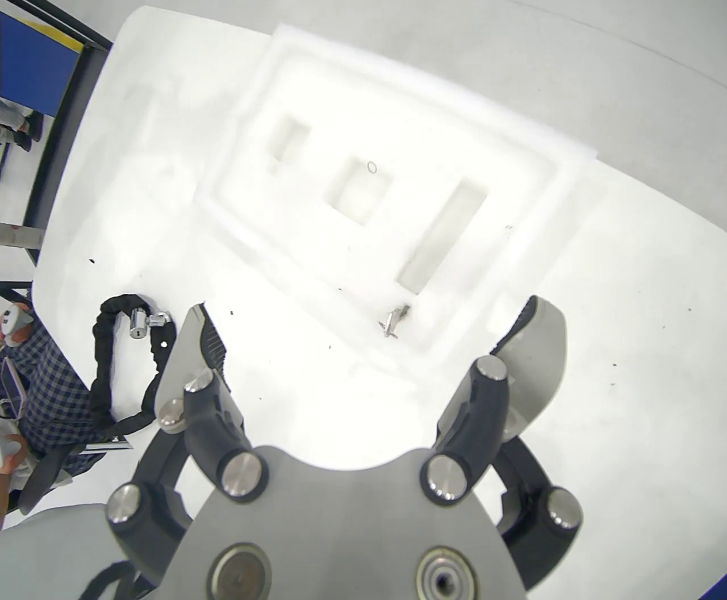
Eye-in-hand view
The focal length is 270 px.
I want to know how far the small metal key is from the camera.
approx. 22.8 cm
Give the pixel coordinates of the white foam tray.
x=397, y=112
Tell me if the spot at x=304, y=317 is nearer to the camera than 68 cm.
yes
